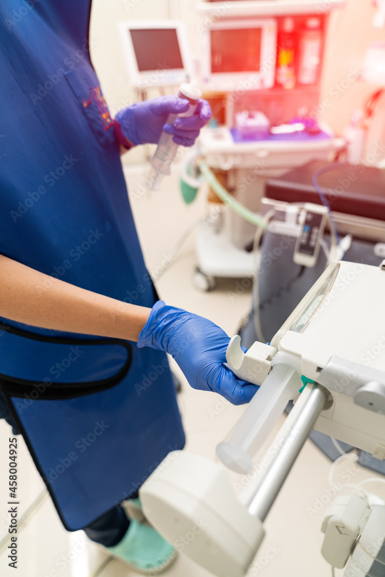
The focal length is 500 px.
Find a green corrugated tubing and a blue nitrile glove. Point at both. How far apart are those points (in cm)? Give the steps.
Green corrugated tubing: pixel (230, 198), depth ≈ 155.2 cm
Blue nitrile glove: pixel (195, 350), depth ≈ 65.0 cm
Difference across the image ≈ 37.9 cm
Depth difference = 155.2 - 65.0 = 90.2 cm
Total distance = sqrt(difference across the image^2 + depth difference^2) = sqrt(37.9^2 + 90.2^2) = 97.8 cm
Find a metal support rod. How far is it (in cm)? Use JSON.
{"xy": [286, 454], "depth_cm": 48.7}
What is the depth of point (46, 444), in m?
0.79
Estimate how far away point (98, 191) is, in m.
0.74
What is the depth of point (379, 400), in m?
0.49
